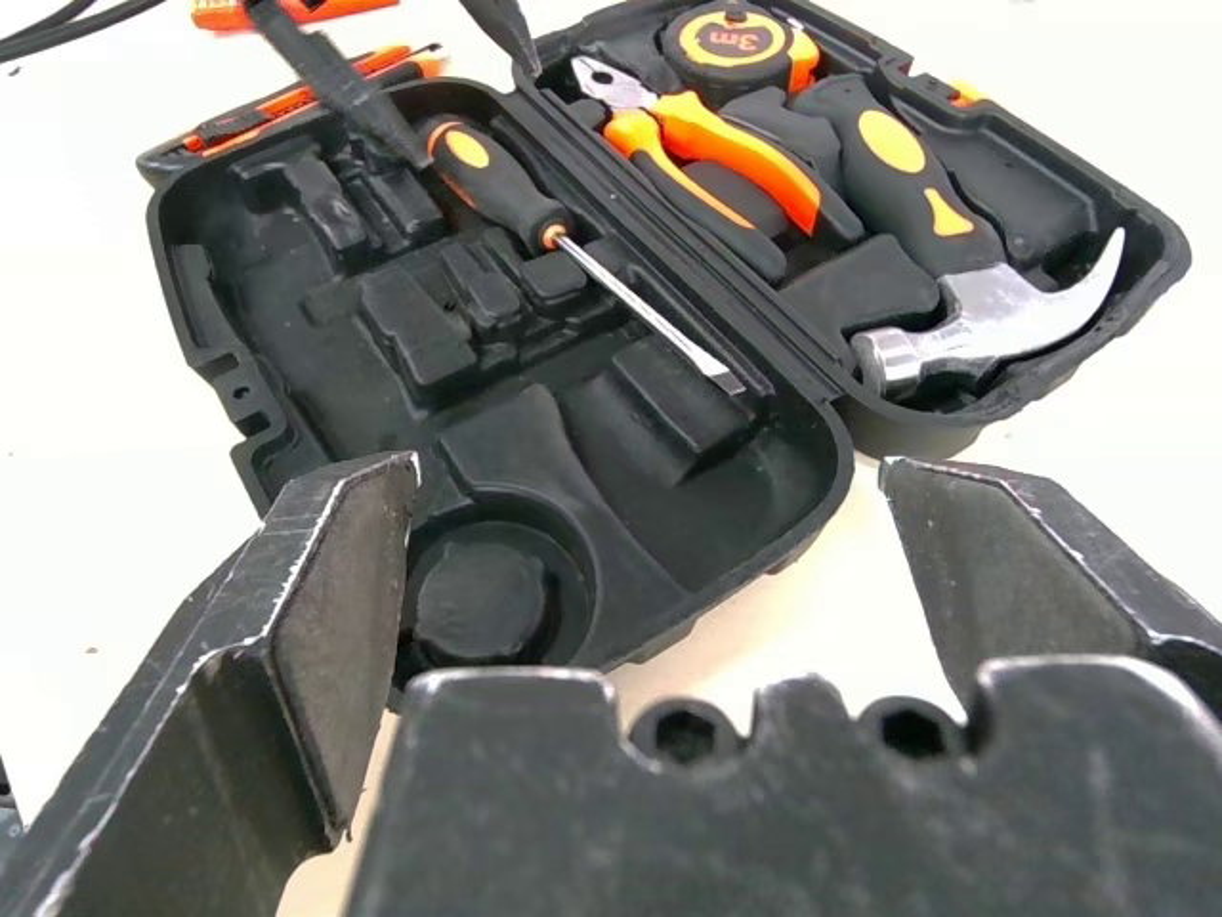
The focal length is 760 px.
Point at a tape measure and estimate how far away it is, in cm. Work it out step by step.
Position in the image: (728, 48)
Edge pixels: (669, 62), (808, 37)
Span in pixels = √((808 − 669)² + (62 − 37)²) = 141 px
True span ≈ 5.8 cm
Distance = focal length × true span ÷ span in pixels = 760 × 5.8 ÷ 141 = 31.3 cm
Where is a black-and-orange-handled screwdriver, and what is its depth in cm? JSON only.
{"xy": [478, 167], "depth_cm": 26.7}
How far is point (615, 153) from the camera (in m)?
0.261
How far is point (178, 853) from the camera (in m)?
0.053
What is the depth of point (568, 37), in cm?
31.1
